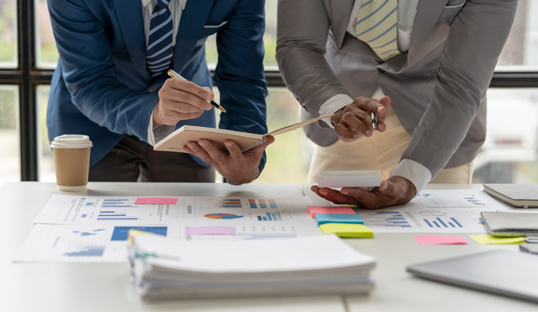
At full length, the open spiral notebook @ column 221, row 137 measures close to 1.1 feet.
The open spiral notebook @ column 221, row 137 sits 4.0 feet from the camera.
